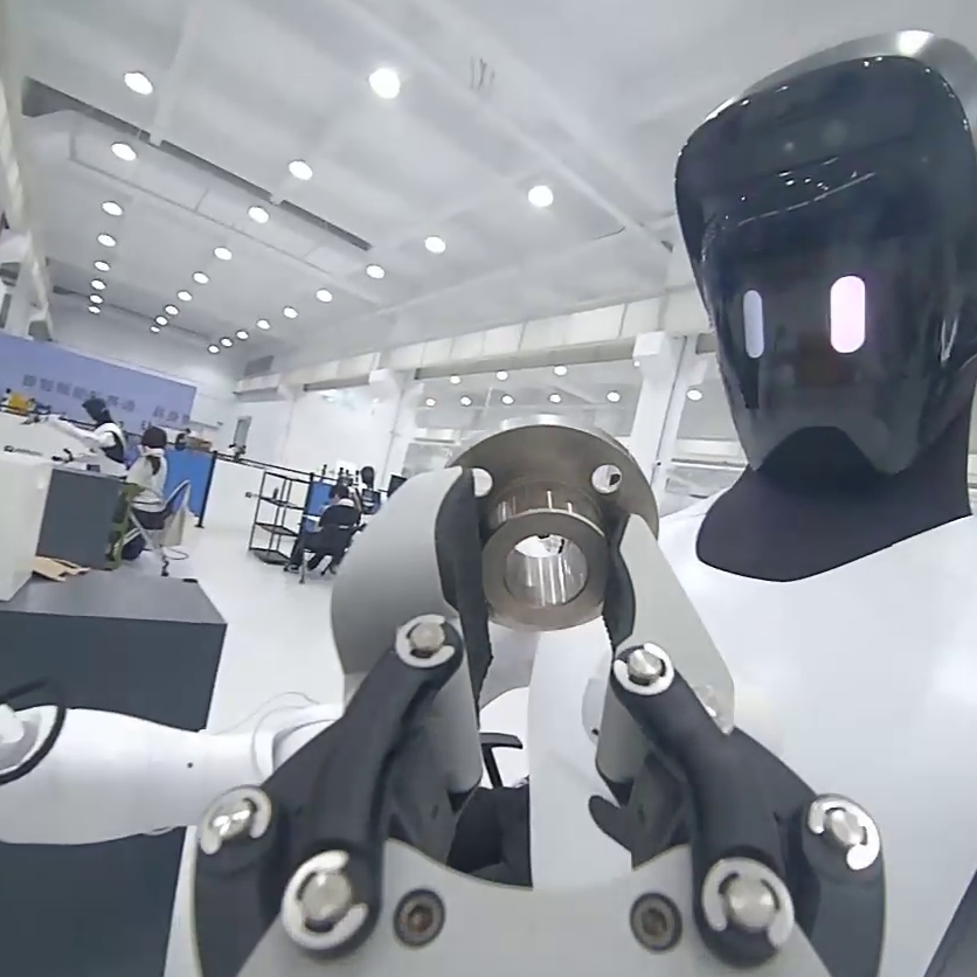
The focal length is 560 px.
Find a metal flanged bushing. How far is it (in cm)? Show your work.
Pixel: (563, 490)
Opposite edges: (539, 420), (587, 620)
Apparent span = √((587 - 539)² + (620 - 420)²) = 206 px
Actual span ≈ 5.0 cm
Depth = focal length · actual span / apparent span = 560 · 5.0 / 206 = 13.6 cm
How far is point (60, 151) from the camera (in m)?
5.540
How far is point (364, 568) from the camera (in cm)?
10.5
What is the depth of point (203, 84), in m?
4.522
